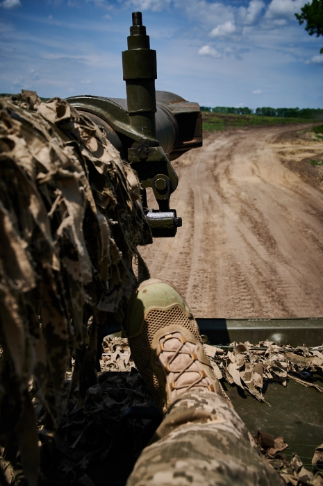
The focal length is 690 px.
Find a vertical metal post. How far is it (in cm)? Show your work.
Pixel: (140, 81)
Endpoints: (135, 12), (146, 145)
Span in the image = sqrt((146 - 135)^2 + (145 - 12)^2) = 133 px
True span ≈ 30.9 cm
Distance = focal length * true span / span in the image = 690 * 30.9 / 133 = 160.3 cm
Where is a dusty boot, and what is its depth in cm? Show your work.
Pixel: (167, 344)
Endpoints: (144, 281), (185, 391)
Span in the image = sqrt((185 - 144)^2 + (391 - 281)^2) = 117 px
True span ≈ 20.3 cm
Distance = focal length * true span / span in the image = 690 * 20.3 / 117 = 119.7 cm
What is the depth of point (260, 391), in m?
1.346
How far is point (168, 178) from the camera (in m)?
1.614
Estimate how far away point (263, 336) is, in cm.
159.4
